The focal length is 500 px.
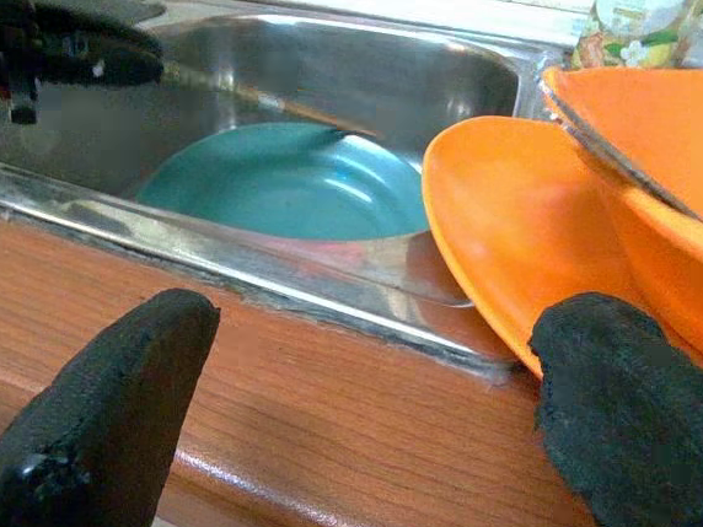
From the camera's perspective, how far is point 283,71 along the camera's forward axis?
543 millimetres

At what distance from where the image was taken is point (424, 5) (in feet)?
1.75

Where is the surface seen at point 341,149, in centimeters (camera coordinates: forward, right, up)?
(43.7, -1.0, 10.1)

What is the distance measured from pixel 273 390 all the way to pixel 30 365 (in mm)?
76

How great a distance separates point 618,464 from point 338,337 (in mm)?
102

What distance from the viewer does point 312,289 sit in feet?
0.58

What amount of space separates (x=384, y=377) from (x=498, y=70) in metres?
0.37

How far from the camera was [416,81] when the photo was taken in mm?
504

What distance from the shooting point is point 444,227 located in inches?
7.14

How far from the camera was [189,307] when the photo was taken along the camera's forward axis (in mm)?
91

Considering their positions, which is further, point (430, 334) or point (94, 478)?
point (430, 334)

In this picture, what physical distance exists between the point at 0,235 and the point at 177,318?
16.3 cm

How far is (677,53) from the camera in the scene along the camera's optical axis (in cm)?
39.5

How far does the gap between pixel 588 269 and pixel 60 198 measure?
226 millimetres

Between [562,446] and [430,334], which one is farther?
[430,334]

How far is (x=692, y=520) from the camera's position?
6.2 cm

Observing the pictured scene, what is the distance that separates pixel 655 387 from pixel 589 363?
0.045 ft

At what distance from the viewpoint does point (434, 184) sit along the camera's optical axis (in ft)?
0.66

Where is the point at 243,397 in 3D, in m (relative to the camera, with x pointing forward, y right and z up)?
(0.145, -0.032, -0.040)

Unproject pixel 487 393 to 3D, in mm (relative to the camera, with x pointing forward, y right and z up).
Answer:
(151, 41, -40)

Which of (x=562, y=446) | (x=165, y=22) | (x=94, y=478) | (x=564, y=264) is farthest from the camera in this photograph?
(x=165, y=22)

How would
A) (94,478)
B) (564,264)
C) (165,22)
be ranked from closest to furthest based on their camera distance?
(94,478)
(564,264)
(165,22)

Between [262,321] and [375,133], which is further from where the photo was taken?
[375,133]
